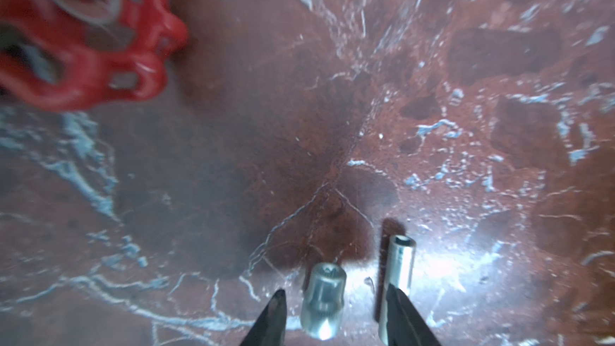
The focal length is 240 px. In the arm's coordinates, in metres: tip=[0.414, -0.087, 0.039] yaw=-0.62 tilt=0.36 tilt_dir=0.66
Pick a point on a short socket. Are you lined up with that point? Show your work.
Short socket: at (323, 295)
Spot straight below the gripper: (337, 294)
Offset right in the image ≈ -0.006 m
Offset up in the image ≈ 0.000 m
Image right, in the arm's axes = (cos(yaw), sin(yaw)) = (cos(-0.62), sin(-0.62)) = (0.814, -0.581)
Image up, in the arm's axes = (-sin(yaw), cos(yaw)) = (0.581, 0.814)
Move = offset right × image right + offset up × image up = -0.006 × (0.814, -0.581) + 0.000 × (0.581, 0.814) = (-0.005, 0.003) m
New position = tip + move = (0.414, -0.087) + (-0.005, 0.003) = (0.409, -0.084) m
Distance to move = √((-0.005)² + 0.003²) = 0.006 m
Lined up (within 0.02 m)? 0.006 < 0.02, so yes
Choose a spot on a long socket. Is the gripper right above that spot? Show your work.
Long socket: at (401, 245)
Spot straight below the gripper: (337, 294)
Offset right in the image ≈ 0.027 m
Offset up in the image ≈ 0.017 m
Image right, in the arm's axes = (cos(yaw), sin(yaw)) = (cos(-0.62), sin(-0.62)) = (0.814, -0.581)
Image up, in the arm's axes = (-sin(yaw), cos(yaw)) = (0.581, 0.814)
Move = offset right × image right + offset up × image up = 0.027 × (0.814, -0.581) + 0.017 × (0.581, 0.814) = (0.032, -0.002) m
New position = tip + move = (0.414, -0.087) + (0.032, -0.002) = (0.446, -0.089) m
Distance to move = √(0.032² + (-0.002)²) = 0.032 m
Lined up (within 0.02 m)? 0.032 ≥ 0.02, so no
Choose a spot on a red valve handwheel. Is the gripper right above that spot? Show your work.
Red valve handwheel: at (158, 45)
Spot straight below the gripper: (337, 294)
Offset right in the image ≈ -0.059 m
Offset up in the image ≈ 0.089 m
Image right, in the arm's axes = (cos(yaw), sin(yaw)) = (cos(-0.62), sin(-0.62)) = (0.814, -0.581)
Image up, in the arm's axes = (-sin(yaw), cos(yaw)) = (0.581, 0.814)
Move = offset right × image right + offset up × image up = -0.059 × (0.814, -0.581) + 0.089 × (0.581, 0.814) = (0.004, 0.107) m
New position = tip + move = (0.414, -0.087) + (0.004, 0.107) = (0.418, 0.020) m
Distance to move = √(0.004² + 0.107²) = 0.107 m
Lined up (within 0.02 m)? 0.107 ≥ 0.02, so no
